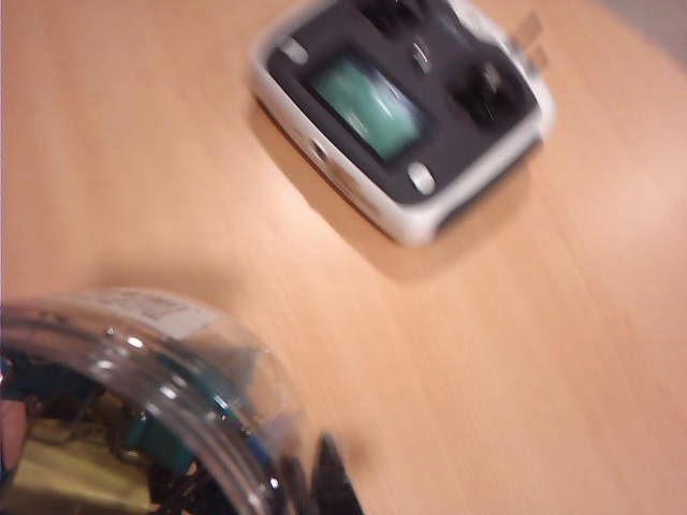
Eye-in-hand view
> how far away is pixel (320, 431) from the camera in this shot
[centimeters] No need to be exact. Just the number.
27
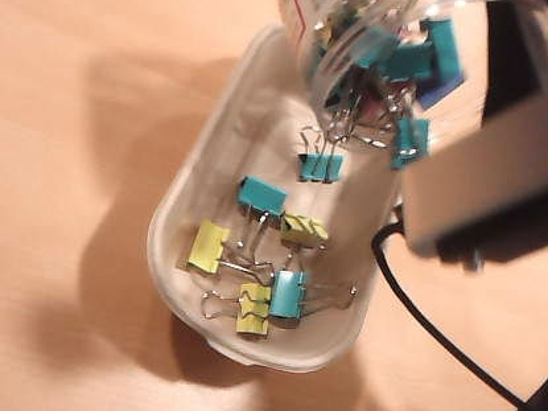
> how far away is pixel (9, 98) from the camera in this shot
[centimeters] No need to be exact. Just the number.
31
